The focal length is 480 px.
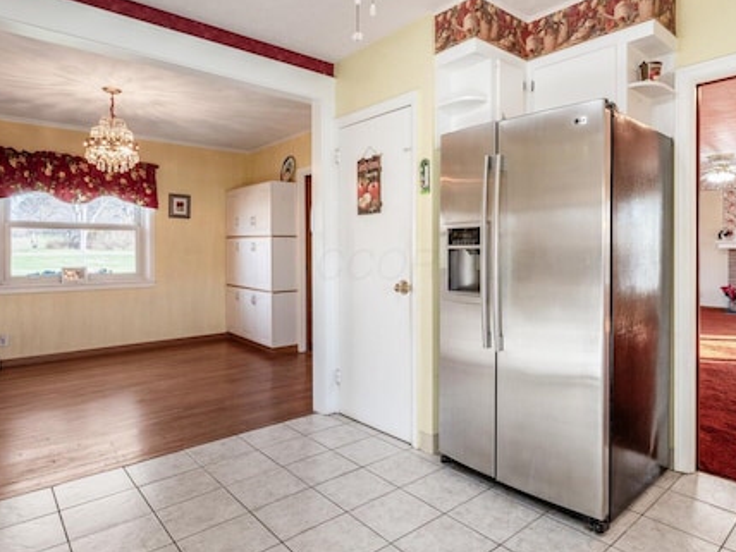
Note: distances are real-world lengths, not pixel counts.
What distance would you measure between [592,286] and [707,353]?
437cm

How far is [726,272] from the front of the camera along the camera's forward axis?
8.29 metres

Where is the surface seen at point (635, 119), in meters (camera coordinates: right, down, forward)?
(1.32, -0.77, 2.22)

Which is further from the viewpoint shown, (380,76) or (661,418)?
(380,76)

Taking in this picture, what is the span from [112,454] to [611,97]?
3.47m

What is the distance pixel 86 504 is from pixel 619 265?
8.89 ft

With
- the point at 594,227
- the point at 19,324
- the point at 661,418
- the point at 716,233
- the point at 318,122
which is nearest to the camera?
the point at 594,227

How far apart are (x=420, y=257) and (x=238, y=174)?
4.58m

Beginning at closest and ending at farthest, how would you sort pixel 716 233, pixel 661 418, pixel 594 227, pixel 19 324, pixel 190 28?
pixel 594 227 < pixel 661 418 < pixel 190 28 < pixel 19 324 < pixel 716 233

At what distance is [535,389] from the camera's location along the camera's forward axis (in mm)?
2167

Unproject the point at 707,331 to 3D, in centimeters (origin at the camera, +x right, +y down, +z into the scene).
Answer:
(485, 79, 638)

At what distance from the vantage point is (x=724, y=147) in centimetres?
583

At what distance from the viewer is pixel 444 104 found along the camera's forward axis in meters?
2.71

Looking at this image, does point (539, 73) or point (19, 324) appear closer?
point (539, 73)

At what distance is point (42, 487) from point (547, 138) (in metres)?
3.04

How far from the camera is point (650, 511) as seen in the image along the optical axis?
209 centimetres

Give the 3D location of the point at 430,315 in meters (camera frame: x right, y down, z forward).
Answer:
(0.39, 0.24, 2.89)

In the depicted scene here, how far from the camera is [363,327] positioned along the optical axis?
11.1ft

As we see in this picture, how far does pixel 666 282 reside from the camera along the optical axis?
237 centimetres

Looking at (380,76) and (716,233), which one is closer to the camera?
(380,76)

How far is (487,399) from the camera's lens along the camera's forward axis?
2.39 m

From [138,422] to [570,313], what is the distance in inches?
121

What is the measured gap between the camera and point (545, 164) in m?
2.09
